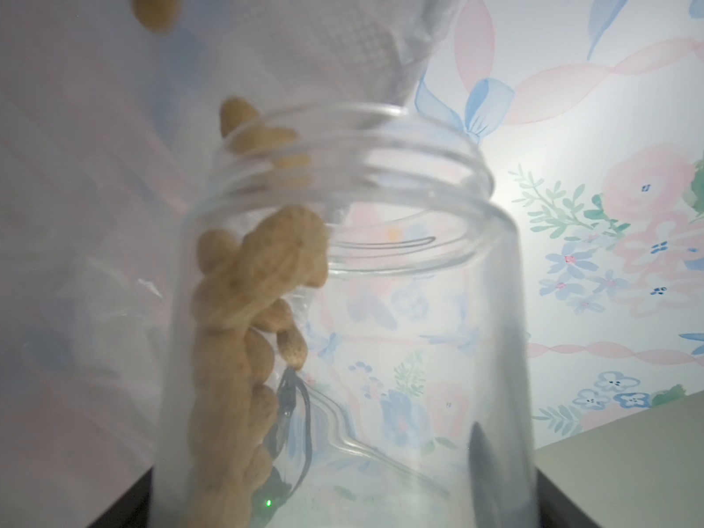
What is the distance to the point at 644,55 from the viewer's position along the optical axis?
31.4 cm

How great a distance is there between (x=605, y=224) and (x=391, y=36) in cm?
46.2

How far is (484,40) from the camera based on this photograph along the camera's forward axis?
342 mm

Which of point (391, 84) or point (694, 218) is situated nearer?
point (391, 84)

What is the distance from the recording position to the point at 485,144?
0.40m

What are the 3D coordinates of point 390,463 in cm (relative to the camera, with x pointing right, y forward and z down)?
(1.0, 8.0, 5.1)

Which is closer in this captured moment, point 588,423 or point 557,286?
point 557,286

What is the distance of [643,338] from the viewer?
1.632 ft

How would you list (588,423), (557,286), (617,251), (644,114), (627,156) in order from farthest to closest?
(588,423)
(557,286)
(617,251)
(627,156)
(644,114)

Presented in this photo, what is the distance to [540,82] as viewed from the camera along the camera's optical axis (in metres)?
0.35

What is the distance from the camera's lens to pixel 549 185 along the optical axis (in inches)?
16.02

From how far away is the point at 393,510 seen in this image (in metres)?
0.06

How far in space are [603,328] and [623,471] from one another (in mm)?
377

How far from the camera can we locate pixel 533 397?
645 millimetres

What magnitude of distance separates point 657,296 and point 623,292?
1.63 inches

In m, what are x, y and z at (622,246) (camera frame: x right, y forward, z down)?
(0.378, 0.425, -0.023)

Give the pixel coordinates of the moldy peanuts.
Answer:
(247,320)

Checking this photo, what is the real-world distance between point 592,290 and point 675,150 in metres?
0.20
